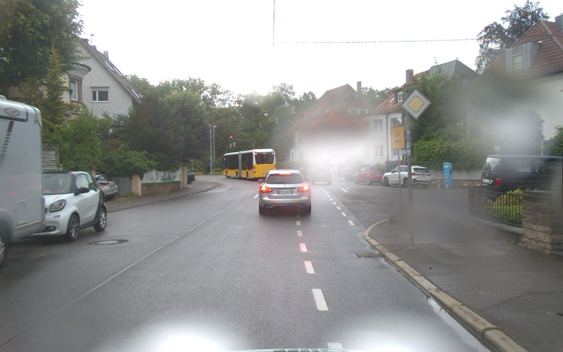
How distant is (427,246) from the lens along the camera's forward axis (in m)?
9.58

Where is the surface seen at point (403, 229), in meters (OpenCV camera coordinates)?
(3.06, 1.40, 12.35)

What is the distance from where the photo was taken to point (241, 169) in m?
58.7

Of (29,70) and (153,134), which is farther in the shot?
(153,134)

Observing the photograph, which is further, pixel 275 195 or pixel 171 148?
pixel 171 148

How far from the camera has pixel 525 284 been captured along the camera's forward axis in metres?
6.23

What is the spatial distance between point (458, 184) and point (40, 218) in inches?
1278

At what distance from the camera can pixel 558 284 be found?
6139 millimetres

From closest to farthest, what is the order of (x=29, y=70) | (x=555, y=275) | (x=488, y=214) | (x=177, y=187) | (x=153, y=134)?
(x=555, y=275)
(x=488, y=214)
(x=29, y=70)
(x=153, y=134)
(x=177, y=187)

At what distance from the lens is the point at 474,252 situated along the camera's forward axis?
8.73 m

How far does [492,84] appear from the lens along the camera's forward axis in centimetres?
3816

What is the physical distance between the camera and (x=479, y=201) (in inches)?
452

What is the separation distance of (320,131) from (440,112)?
32.1 meters

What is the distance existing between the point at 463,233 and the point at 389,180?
26116mm

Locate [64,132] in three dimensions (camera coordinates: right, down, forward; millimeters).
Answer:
(-8874, -1548, 18908)

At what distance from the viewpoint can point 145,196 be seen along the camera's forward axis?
29.5 metres

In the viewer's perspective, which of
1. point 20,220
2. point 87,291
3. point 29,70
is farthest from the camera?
point 29,70

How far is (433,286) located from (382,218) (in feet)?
28.5

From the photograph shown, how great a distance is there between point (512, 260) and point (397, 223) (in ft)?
18.8

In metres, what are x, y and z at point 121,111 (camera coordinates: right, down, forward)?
(-14.22, -5.06, 41.01)

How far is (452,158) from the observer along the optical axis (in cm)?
3565

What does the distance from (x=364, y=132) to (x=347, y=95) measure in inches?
462

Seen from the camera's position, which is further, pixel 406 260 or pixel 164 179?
pixel 164 179
